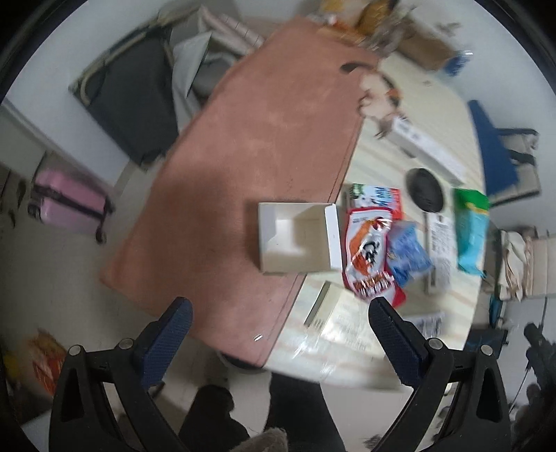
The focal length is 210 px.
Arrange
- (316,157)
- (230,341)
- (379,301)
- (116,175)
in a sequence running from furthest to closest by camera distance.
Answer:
(116,175) → (316,157) → (230,341) → (379,301)

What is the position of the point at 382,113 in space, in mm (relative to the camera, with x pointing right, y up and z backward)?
(189, 232, -323)

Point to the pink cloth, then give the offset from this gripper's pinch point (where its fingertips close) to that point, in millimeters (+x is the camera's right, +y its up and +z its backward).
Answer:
[250,138], offset (-45, 175, -153)

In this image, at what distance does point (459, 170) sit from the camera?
31.7cm

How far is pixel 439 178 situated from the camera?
314 mm

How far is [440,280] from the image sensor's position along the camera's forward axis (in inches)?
10.89

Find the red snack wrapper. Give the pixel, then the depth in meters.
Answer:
[370, 255], 0.271 meters

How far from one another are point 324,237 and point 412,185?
187 millimetres

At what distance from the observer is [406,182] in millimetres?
300

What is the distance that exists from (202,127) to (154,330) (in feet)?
0.977

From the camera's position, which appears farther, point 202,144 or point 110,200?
point 110,200

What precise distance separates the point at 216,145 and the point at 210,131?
3.0 cm

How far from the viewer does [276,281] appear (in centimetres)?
25.4

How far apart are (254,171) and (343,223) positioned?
0.444 ft

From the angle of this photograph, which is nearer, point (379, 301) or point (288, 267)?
point (379, 301)

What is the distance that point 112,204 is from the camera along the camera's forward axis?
877 mm

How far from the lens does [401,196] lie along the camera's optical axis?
293 mm

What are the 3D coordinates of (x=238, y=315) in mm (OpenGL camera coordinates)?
(-52, -95, -242)

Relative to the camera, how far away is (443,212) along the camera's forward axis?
0.988 ft
